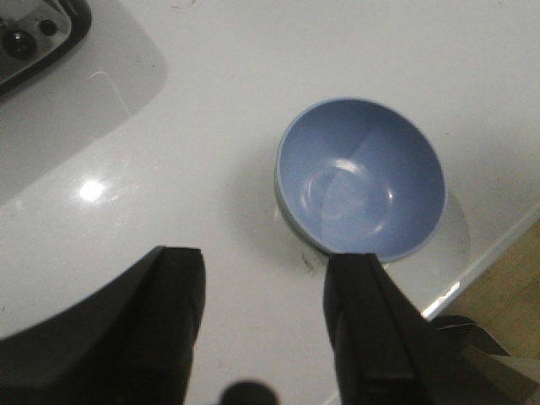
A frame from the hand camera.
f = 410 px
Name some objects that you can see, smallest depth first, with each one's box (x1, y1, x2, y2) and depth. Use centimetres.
1. blue bowl: [275, 99, 446, 262], 37.0 cm
2. black electronic device: [0, 0, 91, 94], 38.7 cm

